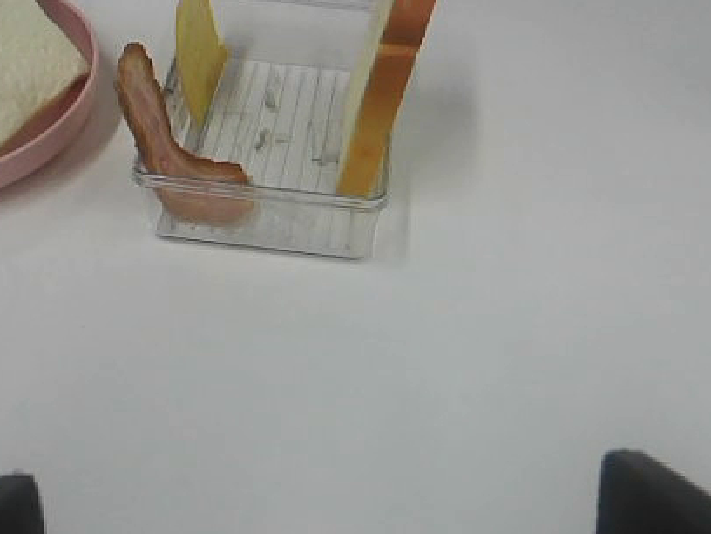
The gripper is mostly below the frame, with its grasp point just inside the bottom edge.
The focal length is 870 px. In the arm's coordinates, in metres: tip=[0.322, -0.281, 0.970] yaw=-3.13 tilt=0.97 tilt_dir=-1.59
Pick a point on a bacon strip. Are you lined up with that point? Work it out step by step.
Bacon strip: pixel (136, 82)
Where the gripper would land if it went straight down: below the picture
Offset right in the picture ≈ -0.071 m
Offset up in the picture ≈ 0.294 m
Picture right, in the arm's axes = (cos(yaw), sin(yaw)) = (cos(-3.13), sin(-3.13)) = (-1.000, -0.012)
Picture up, in the arm's axes = (-sin(yaw), cos(yaw)) = (0.012, -1.000)
Move = offset right × picture right + offset up × picture up = -0.071 × (-1.000, -0.012) + 0.294 × (0.012, -1.000) = (0.075, -0.293) m
New position = tip + move = (0.322, -0.281) + (0.075, -0.293) = (0.397, -0.574) m
Distance to move = √(0.075² + (-0.293)²) = 0.302 m
Lined up (within 0.02 m)? 0.302 ≥ 0.02, so no
